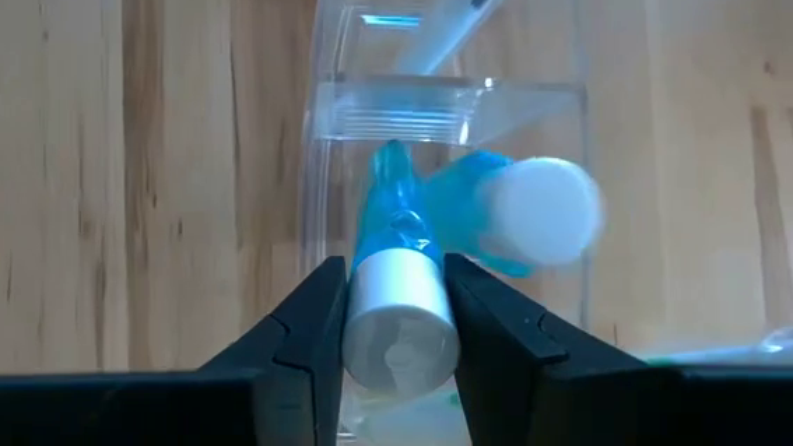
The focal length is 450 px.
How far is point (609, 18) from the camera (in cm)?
18.9
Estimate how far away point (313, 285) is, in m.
0.09
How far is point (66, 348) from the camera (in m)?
0.17
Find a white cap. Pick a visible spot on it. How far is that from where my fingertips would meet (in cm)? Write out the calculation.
Where the fingertips would meet: at (398, 270), depth ≈ 10.9 cm
White cap: at (539, 193), depth ≈ 8.7 cm
Ahead = object depth − fingertip depth = 8.7 − 10.9 = -2.2 cm
Right of the fingertips ≈ 2.5 cm
Down from the fingertips ≈ -1.8 cm
Straight-line distance = √(ahead² + right² + down²) = √((-2.2)² + 2.5² + (-1.8)²) = 3.8 cm
